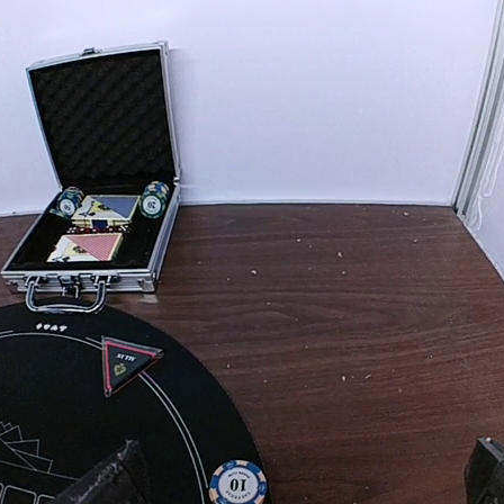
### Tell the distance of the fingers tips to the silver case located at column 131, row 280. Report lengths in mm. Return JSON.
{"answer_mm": 360}

